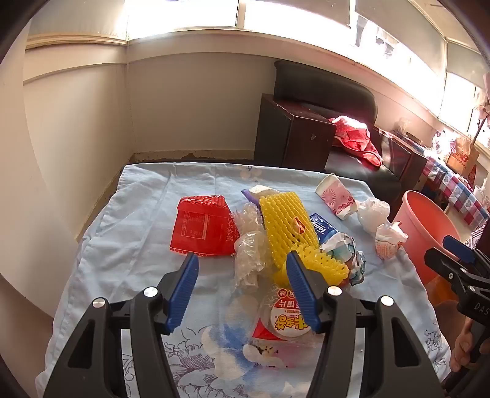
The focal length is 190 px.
First claim: the blue tissue pack is closer to the camera than the snack cup lid. Second claim: the snack cup lid is closer to the camera than the blue tissue pack. Which should be accepted, the first claim or the second claim?
A: the first claim
B: the second claim
B: the second claim
After a horizontal mirror of the image, is the red wrapper found to the left or right of the blue tissue pack?
A: right
B: left
A: right
Held up as a printed transparency and seen from its printed side, which side of the red wrapper would the blue tissue pack be on, right or left?
A: left
B: right
B: right
Which half of the photo, right or left, would you crop off to get rid of the pink paper cup?
A: right
B: left
A: right
Does hugging the left side of the frame give less or more clearance from the light blue cloth at 129,245 than hugging the right side?
A: more
B: less
B: less
